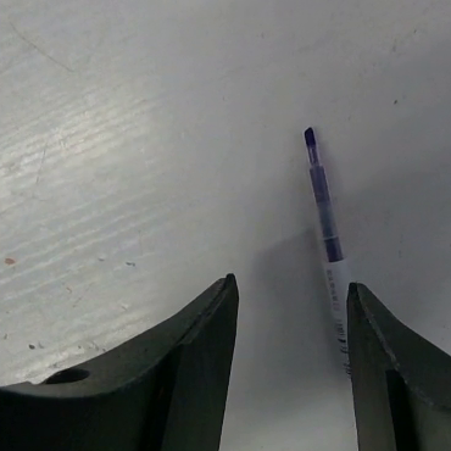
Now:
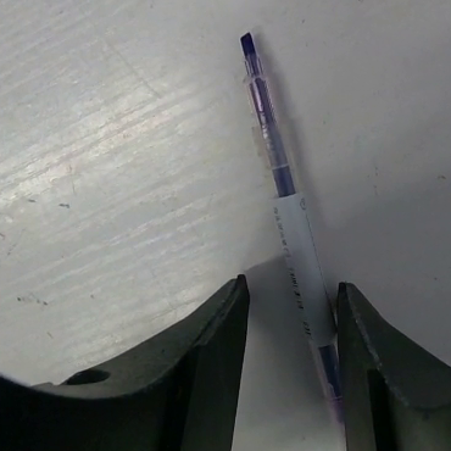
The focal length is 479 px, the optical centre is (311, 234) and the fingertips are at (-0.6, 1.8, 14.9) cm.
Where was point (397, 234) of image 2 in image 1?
[418, 290]
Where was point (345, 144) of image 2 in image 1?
[383, 219]
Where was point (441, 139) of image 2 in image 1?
out of view
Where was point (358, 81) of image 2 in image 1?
[394, 168]
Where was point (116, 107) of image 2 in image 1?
[186, 182]
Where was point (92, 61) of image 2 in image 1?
[167, 143]
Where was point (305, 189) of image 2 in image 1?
[350, 255]
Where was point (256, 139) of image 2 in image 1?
[311, 214]
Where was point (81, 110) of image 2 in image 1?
[154, 183]
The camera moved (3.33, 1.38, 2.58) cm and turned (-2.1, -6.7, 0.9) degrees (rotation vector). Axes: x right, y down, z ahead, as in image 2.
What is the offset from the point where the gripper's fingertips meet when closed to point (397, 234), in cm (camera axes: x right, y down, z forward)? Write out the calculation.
Same point in image 1: (418, 290)
Lens distortion: small
Corrected for the turn = (418, 290) rotated by (2.1, 6.7, -0.9) degrees = (479, 272)
Disparity in x = 479 - 397 = 82 px
Pixels from centre = 479 - 311 = 168 px
Depth = (focal length · move right - pixels from centre · move ahead) / disparity = (479 · 3.33 - 168 · 2.58) / 82 = (1595.07 - 433.44) / 82 = 1161.63 / 82 = 14.2 cm
Right of the camera = (x - centre x) · depth / focal length = (397 - 311) · 14.2 / 479 = 2.5 cm
Down from the camera = (y - centre y) · depth / focal length = (234 - 234) · 14.2 / 479 = 0.0 cm
From the fingertips = (right, down, depth) - fingertips = (2.5, 0.0, 14.2) - (-0.6, 1.8, 14.9) = (3.1, -1.8, -0.7) cm
If I closed now, would that point be between the fingertips? maybe
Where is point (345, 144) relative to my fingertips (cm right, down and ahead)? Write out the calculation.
Same point in image 1: (383, 219)
Lens distortion: small
Corrected for the turn = (383, 219) rotated by (2.1, 6.7, -0.9) degrees = (441, 199)
Disparity in x = 441 - 345 = 96 px
Pixels from centre = 441 - 311 = 130 px
Depth = (focal length · move right - pixels from centre · move ahead) / disparity = (479 · 3.33 - 130 · 2.58) / 96 = (1595.07 - 335.4) / 96 = 1259.67 / 96 = 13.1 cm
Right of the camera = (x - centre x) · depth / focal length = (345 - 311) · 13.1 / 479 = 0.9 cm
Down from the camera = (y - centre y) · depth / focal length = (144 - 234) · 13.1 / 479 = -2.5 cm
From the fingertips = (right, down, depth) - fingertips = (0.9, -2.5, 13.1) - (-0.6, 1.8, 14.9) = (1.5, -4.3, -1.8) cm
If I closed now, would that point be between the fingertips? no
